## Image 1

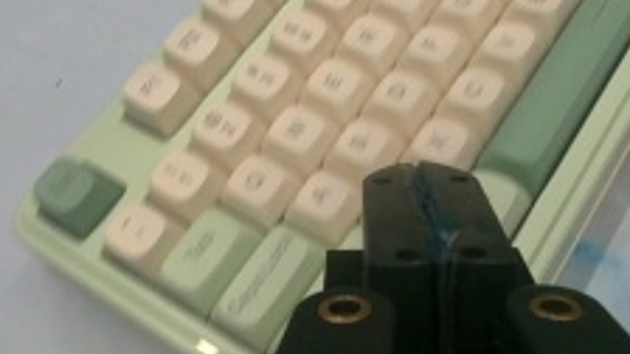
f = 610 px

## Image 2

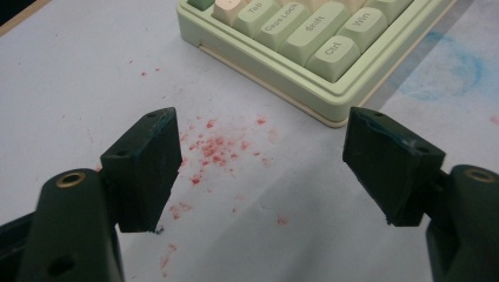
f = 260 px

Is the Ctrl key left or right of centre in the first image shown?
left
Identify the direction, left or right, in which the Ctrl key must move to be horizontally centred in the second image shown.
left
